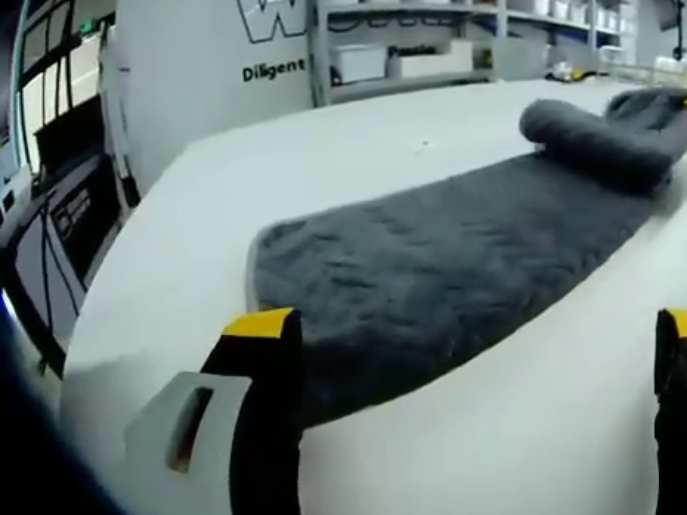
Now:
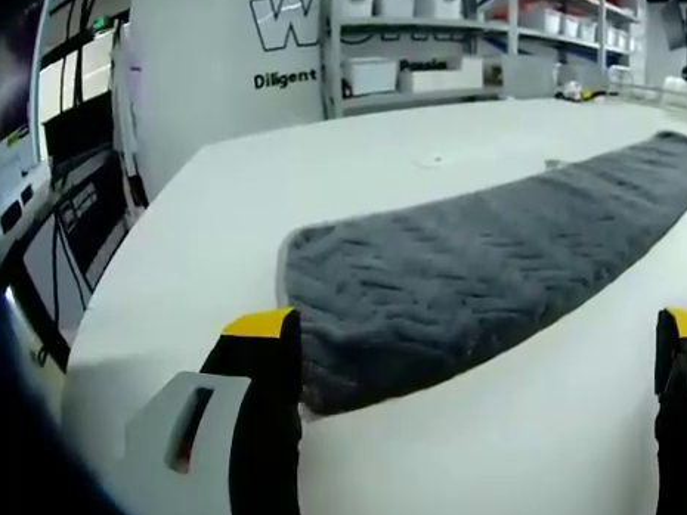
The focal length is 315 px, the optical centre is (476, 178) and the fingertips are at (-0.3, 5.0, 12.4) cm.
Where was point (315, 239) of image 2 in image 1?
[285, 236]
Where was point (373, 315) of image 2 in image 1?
[345, 316]
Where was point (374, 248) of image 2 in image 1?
[345, 243]
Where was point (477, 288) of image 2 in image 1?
[458, 281]
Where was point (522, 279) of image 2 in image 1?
[506, 269]
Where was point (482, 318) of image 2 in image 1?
[463, 314]
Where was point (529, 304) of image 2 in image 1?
[513, 297]
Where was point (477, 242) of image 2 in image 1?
[458, 232]
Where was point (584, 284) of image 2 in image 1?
[570, 271]
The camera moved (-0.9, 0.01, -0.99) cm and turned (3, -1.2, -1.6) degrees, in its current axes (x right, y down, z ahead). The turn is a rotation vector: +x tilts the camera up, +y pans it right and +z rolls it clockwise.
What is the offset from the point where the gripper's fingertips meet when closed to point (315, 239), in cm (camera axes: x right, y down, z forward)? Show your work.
Match in image 1: (285, 236)
Lens distortion: too large to triangulate
Depth by eye ~ 21.9 cm
Right of the camera ~ -12.6 cm
Down from the camera ~ 4.8 cm
Offset = (right, down, depth) - fingertips = (-12.6, 4.8, 21.9) - (-0.3, 5.0, 12.4) = (-12.3, -0.2, 9.5) cm
Would the fingertips close on that exact spot? no
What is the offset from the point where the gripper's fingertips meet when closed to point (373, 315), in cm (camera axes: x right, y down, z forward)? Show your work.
Match in image 1: (345, 316)
Lens distortion: too large to triangulate
Depth by eye ~ 15.0 cm
Right of the camera ~ -5.5 cm
Down from the camera ~ 7.3 cm
Offset = (right, down, depth) - fingertips = (-5.5, 7.3, 15.0) - (-0.3, 5.0, 12.4) = (-5.2, 2.3, 2.6) cm
Would the fingertips close on that exact spot? no
